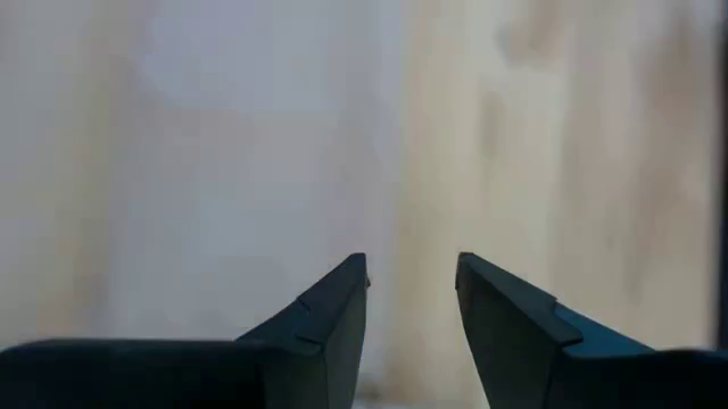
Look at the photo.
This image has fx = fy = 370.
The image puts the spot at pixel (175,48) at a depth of 0.17 meters.
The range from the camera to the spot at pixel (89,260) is 0.16 meters.
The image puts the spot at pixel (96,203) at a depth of 0.16 meters.
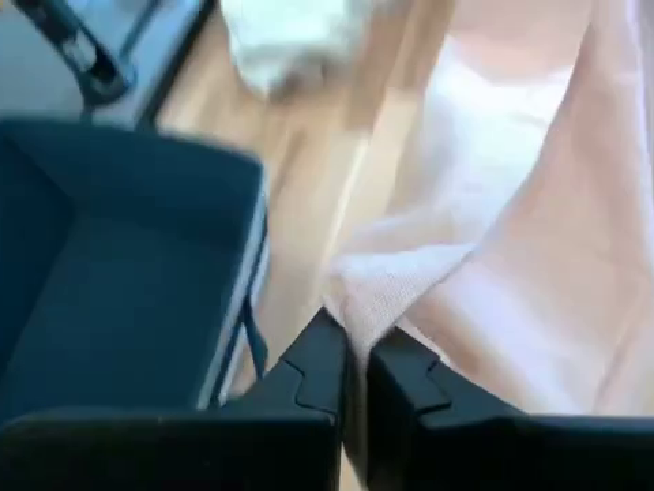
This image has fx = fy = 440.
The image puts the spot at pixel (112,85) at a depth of 1.67 meters.
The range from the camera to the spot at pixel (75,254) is 0.44 meters.
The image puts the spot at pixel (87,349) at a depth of 0.40 meters.
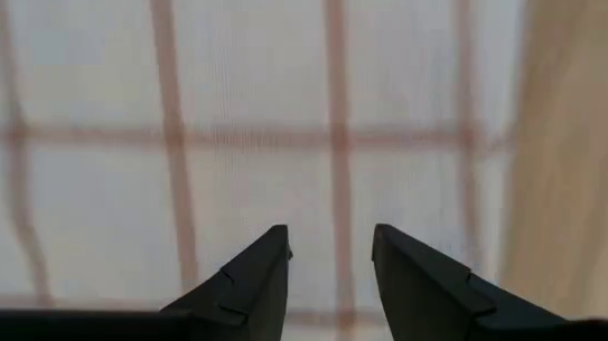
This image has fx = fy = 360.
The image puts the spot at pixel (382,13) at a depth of 0.13 meters.
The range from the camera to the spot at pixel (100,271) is 0.13 meters.
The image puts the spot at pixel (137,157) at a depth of 0.13 meters.
